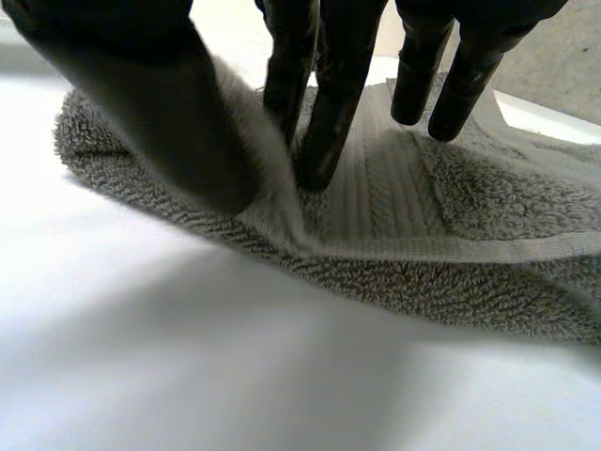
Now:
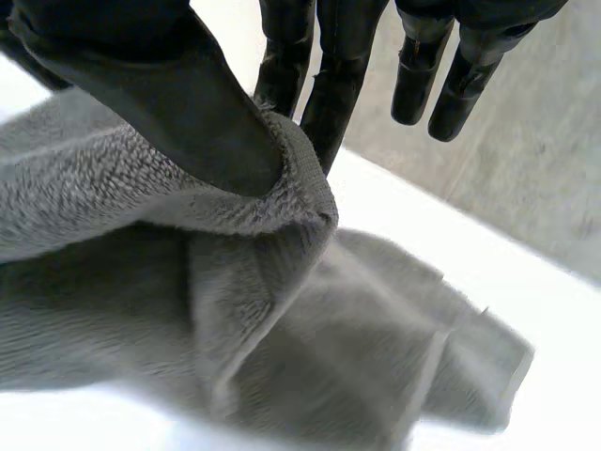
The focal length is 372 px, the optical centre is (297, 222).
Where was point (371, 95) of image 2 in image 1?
[578, 30]
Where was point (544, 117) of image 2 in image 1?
out of view
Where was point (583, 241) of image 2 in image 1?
out of view
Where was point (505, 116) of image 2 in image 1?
out of view
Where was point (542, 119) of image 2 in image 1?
out of view
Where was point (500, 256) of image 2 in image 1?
out of view
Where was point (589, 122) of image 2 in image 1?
out of view
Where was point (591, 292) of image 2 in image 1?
out of view
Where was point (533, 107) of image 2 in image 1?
out of view
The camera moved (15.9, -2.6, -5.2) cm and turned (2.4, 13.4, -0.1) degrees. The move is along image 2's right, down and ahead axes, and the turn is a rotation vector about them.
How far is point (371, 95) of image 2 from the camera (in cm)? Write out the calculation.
Match in image 1: (578, 30)
Lens distortion: small
Without the rotation = (578, 30) rotated by (-2.4, -13.4, 0.1) degrees = (457, 73)
Disparity in x = 457 - 371 = 86 px
Pixels from centre = 457 - 297 = 160 px
Depth = (focal length * move right - pixels from centre * move ahead) / disparity = (372 * 15.9 - 160 * (-5.2)) / 86 = (5914.8 - (-832)) / 86 = 6746.8 / 86 = 78.5 cm
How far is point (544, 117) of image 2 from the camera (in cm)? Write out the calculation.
Match in image 1: out of view, so can't triangulate
Depth ≈ 57.7 cm
